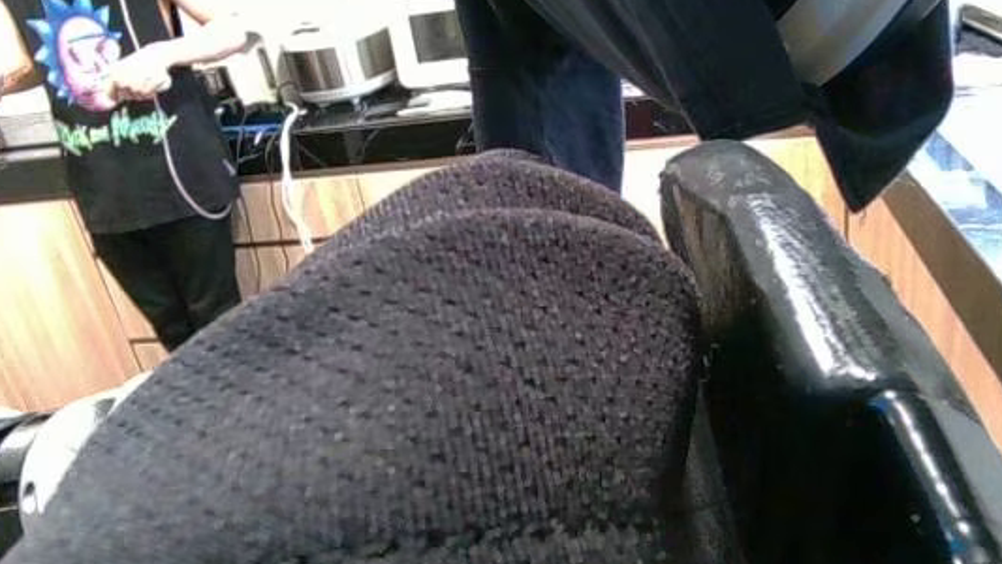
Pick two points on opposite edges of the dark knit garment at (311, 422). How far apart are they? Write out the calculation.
Actual span ≈ 5.9 cm
Opposite edges: (77, 460), (697, 362)
Apparent span = √((697 − 77)² + (460 − 362)²) = 628 px
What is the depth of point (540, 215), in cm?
6.6
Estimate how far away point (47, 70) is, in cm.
129.3
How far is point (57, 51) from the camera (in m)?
1.279
